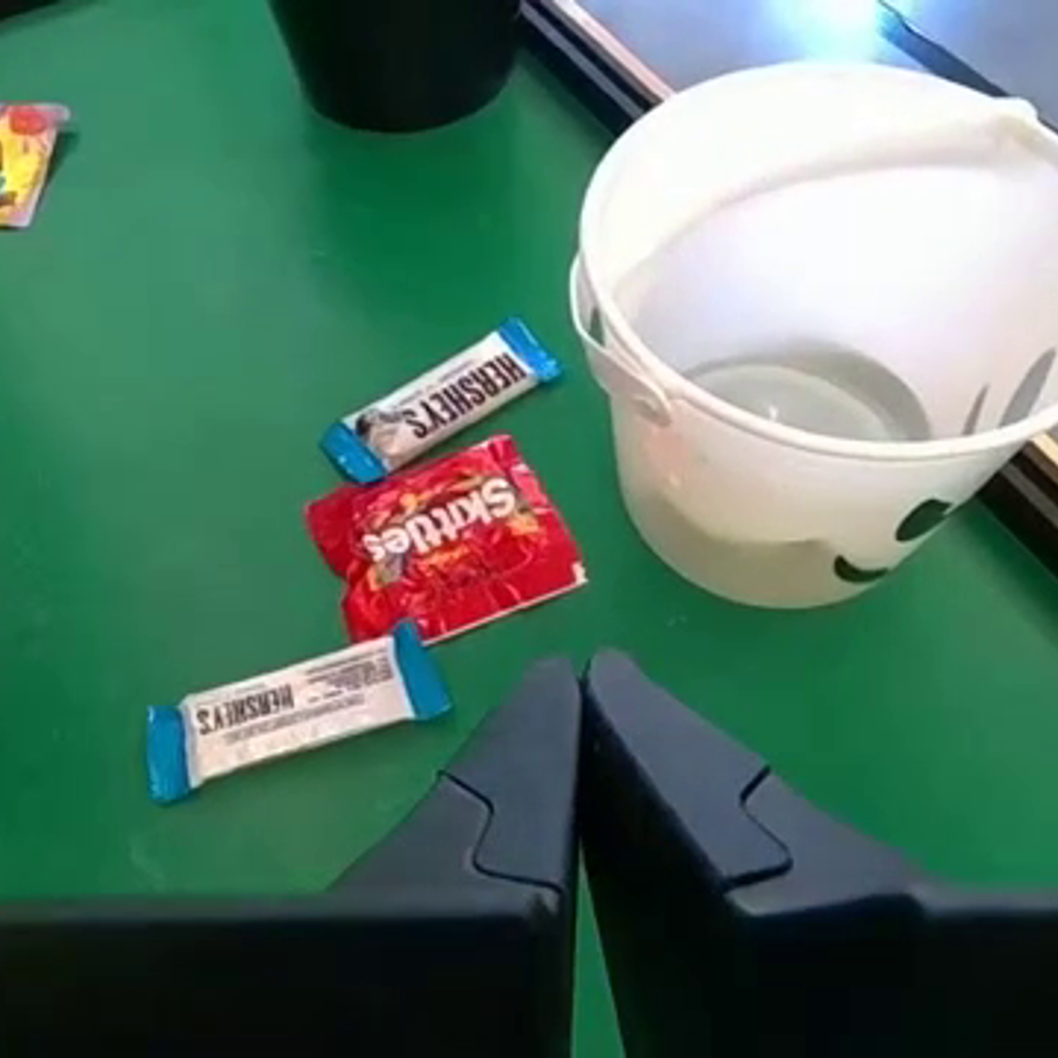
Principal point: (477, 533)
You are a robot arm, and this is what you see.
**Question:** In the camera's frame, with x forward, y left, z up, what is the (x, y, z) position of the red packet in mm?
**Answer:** (334, 15, -4)

